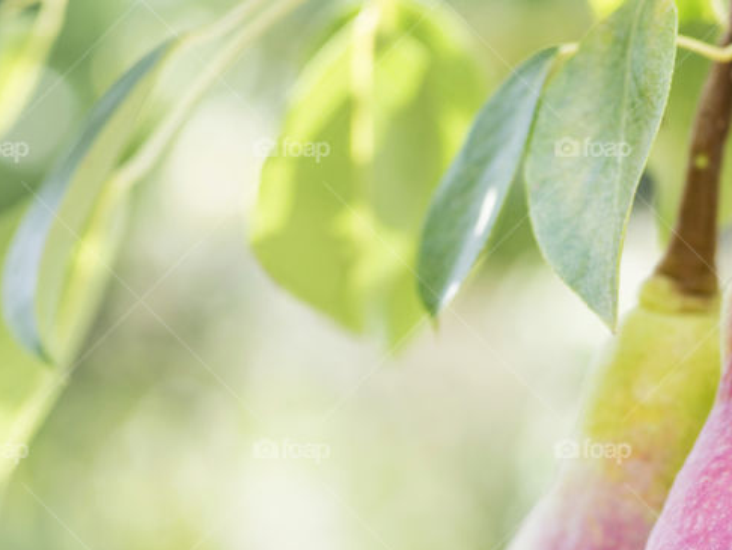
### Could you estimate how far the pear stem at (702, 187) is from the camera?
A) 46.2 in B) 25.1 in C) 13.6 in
C)

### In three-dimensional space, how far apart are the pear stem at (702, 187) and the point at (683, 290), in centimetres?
1.8 cm

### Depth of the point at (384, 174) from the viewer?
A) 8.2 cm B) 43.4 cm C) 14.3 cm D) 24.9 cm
B)

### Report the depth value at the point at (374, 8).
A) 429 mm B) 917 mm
A)

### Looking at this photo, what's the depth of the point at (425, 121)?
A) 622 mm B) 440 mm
B)

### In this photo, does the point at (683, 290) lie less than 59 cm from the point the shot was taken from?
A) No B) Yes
B)

